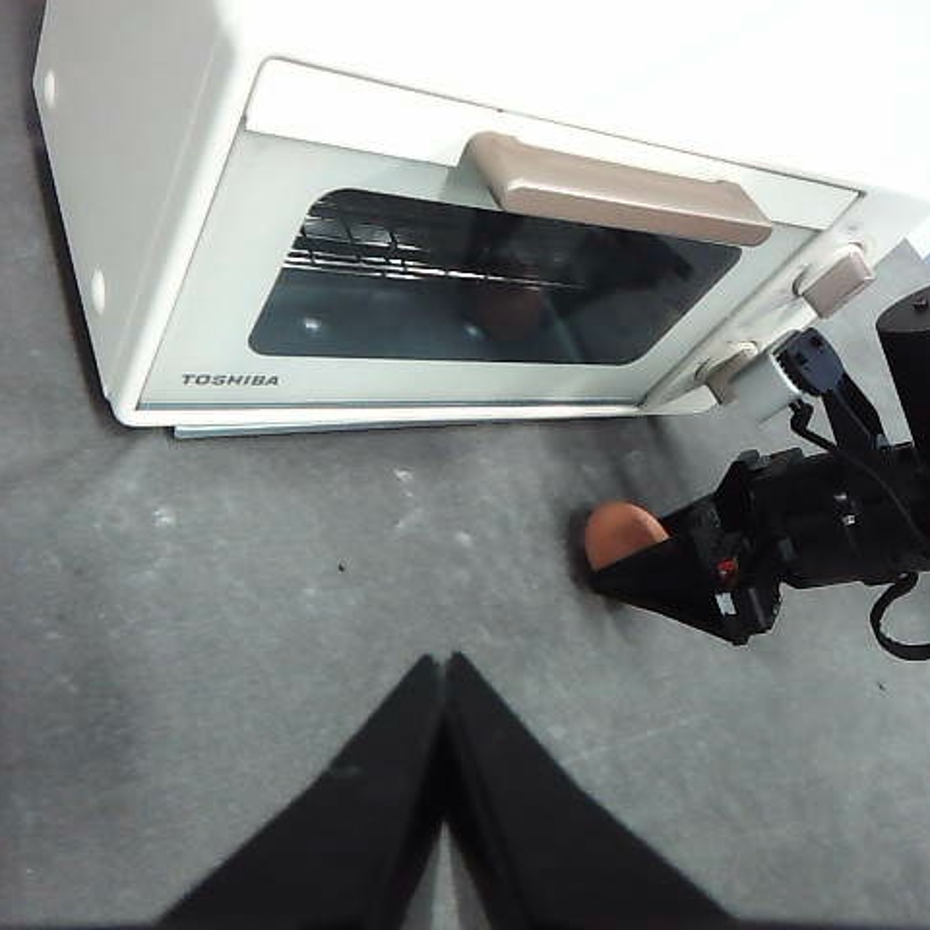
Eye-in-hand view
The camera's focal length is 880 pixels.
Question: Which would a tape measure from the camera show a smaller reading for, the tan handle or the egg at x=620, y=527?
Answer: The tan handle.

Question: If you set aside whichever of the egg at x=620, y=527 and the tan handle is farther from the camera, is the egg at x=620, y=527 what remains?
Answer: No.

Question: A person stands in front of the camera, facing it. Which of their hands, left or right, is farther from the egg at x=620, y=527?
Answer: Right.

